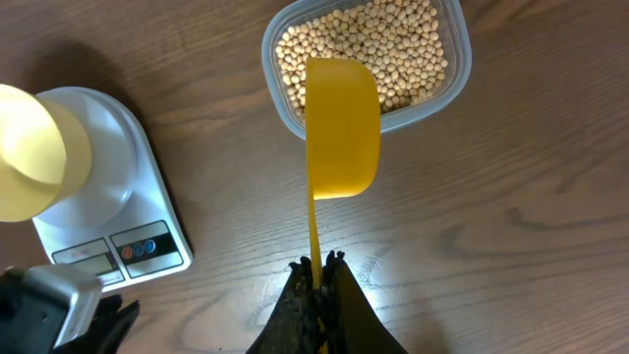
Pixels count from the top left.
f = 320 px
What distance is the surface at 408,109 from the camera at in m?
About 0.259 m

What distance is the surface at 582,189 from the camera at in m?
About 0.322 m

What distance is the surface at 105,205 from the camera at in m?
About 0.322 m

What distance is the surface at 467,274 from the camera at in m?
About 0.342 m

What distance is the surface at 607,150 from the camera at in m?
About 0.315 m

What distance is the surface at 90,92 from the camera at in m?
About 0.317 m

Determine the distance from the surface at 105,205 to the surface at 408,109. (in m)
About 0.306 m

